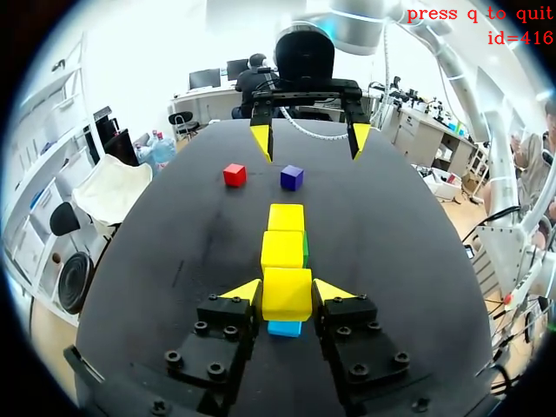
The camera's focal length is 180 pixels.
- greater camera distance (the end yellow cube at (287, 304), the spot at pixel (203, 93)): The spot at pixel (203, 93)
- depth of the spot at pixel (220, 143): 474 mm
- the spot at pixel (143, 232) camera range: 244 mm
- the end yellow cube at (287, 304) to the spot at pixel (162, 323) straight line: 175 mm
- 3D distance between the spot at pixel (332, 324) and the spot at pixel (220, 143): 519 mm
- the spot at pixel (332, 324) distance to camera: 68 mm
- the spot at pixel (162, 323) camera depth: 151 mm
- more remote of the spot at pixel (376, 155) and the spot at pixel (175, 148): The spot at pixel (175, 148)
